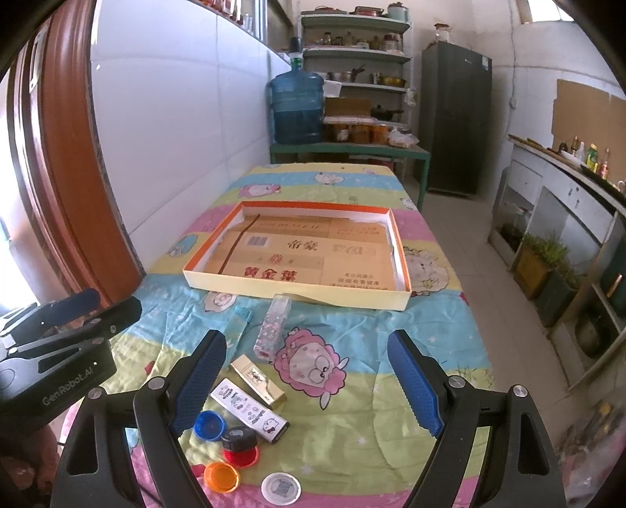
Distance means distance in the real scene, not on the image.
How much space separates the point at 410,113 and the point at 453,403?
2.345 metres

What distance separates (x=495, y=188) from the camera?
5.540ft

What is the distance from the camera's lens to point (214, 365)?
94 mm

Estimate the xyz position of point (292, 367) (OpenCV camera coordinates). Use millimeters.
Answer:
(-16, 102, 230)

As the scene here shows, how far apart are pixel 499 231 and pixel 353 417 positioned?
65.33 inches

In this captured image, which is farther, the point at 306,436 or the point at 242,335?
the point at 242,335

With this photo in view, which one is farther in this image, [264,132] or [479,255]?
[479,255]

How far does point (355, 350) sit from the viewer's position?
0.243 meters

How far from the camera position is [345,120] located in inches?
40.70

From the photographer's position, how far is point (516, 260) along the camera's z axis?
1001 mm

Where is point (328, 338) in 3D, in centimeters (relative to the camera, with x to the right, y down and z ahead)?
(2.1, 7.9, 25.6)

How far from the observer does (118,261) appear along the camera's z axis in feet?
0.963

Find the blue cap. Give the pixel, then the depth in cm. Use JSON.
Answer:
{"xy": [209, 425], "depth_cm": 17.2}

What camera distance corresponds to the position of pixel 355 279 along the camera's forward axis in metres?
0.328

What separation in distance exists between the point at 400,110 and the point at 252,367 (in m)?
2.402

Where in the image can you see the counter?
(572, 176)

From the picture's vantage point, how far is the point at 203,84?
1.435 ft

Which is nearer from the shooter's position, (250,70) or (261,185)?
(261,185)

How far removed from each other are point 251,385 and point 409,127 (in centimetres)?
231.8

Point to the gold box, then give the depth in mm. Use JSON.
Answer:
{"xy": [258, 381], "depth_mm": 202}
